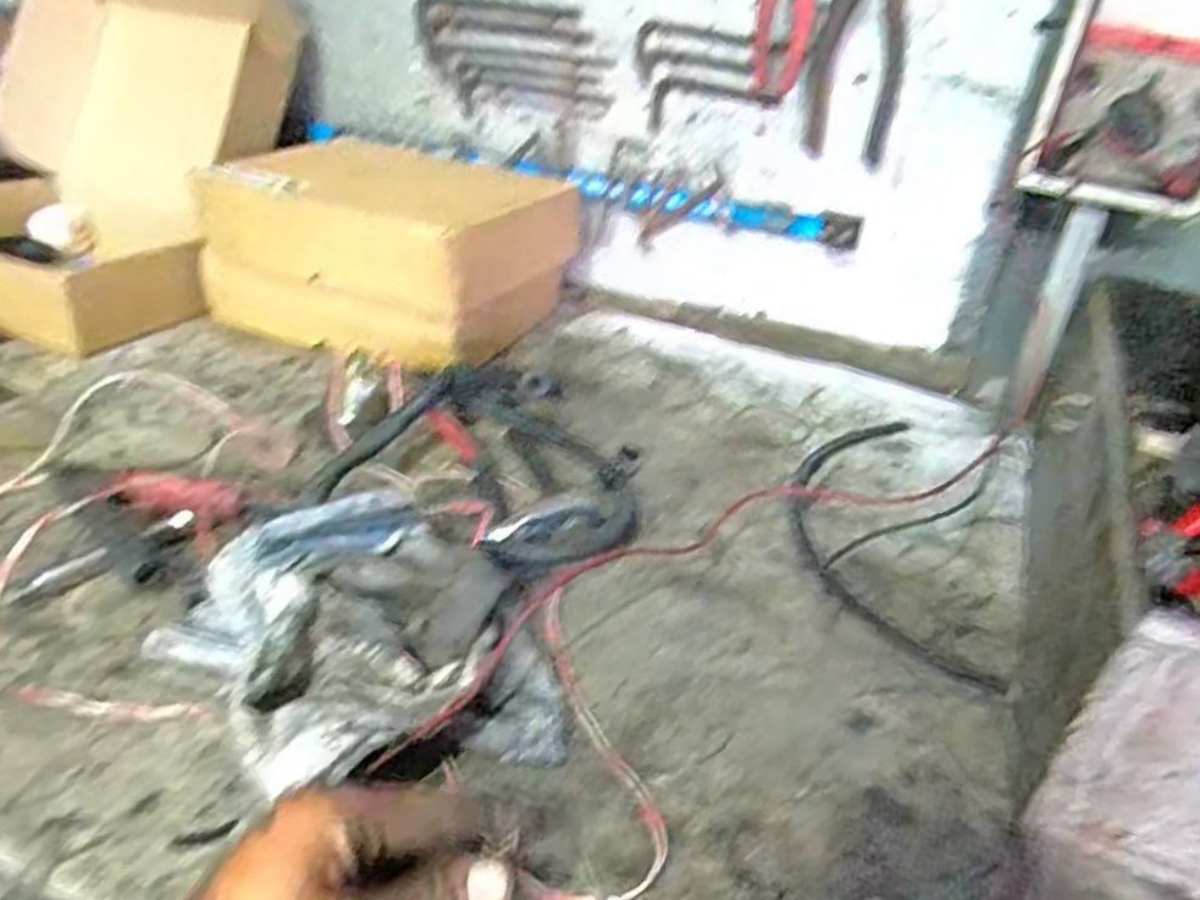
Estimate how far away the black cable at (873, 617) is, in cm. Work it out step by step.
Edges: (888, 422), (993, 694)
Real size ≈ 22.2 cm
Size in the image = sqrt((993 - 888)^2 + (694 - 422)^2) = 292 px
Focal length ≈ 820 px
Distance = focal length * real size / size in the image = 820 * 22.2 / 292 = 62.3 cm
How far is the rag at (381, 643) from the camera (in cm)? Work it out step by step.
Edges: (143, 654), (546, 656)
Real size ≈ 21.2 cm
Size in the image = sqrt((546 - 143)^2 + (656 - 654)^2) = 403 px
Distance = focal length * real size / size in the image = 820 * 21.2 / 403 = 43.1 cm
